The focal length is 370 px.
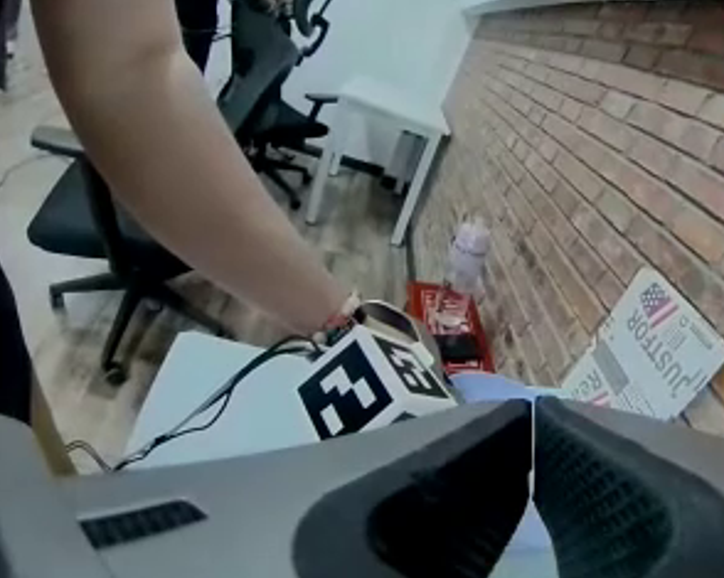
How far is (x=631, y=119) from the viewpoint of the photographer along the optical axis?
544 mm

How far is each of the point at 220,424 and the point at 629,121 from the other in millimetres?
829

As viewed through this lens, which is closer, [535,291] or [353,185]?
[535,291]

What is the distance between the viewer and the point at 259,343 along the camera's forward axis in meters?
1.57

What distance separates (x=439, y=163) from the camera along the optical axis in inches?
79.08

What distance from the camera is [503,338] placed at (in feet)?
3.06

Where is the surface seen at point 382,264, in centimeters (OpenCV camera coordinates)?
(11.2, -13.4, 213.3)

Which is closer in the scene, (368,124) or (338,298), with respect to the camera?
(338,298)

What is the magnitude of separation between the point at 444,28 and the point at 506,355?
2.37 metres

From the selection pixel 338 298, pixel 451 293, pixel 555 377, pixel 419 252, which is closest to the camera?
pixel 338 298

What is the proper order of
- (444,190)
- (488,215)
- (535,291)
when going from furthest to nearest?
(444,190) → (488,215) → (535,291)

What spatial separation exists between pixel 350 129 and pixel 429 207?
1.29 meters

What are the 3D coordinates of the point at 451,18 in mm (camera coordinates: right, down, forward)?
(476, -1869, 2159)

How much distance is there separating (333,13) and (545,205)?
231.6 cm

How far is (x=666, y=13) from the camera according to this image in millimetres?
449

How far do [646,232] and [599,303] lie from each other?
16.2 cm

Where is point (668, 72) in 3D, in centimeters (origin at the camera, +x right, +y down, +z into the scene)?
(53.0, -39.7, 44.3)

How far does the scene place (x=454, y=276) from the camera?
3.079ft

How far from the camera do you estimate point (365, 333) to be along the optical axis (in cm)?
25.1

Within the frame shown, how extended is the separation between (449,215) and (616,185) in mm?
1047

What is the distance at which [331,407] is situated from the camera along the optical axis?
0.775 ft

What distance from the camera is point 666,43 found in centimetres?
45.1

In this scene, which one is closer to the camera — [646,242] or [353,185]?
[646,242]
